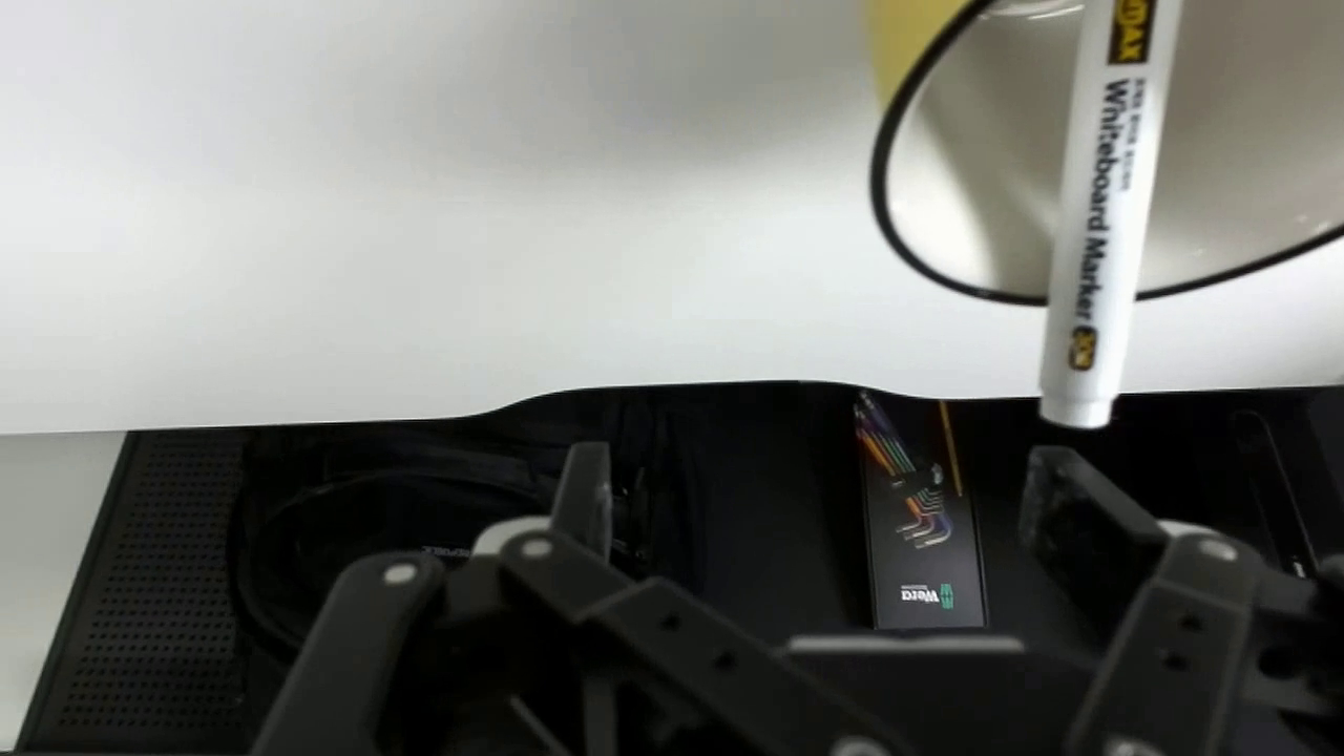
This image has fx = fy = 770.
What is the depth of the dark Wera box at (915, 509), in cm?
66.2
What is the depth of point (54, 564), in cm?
70.8
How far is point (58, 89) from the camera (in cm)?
22.1
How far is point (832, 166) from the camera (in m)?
0.248
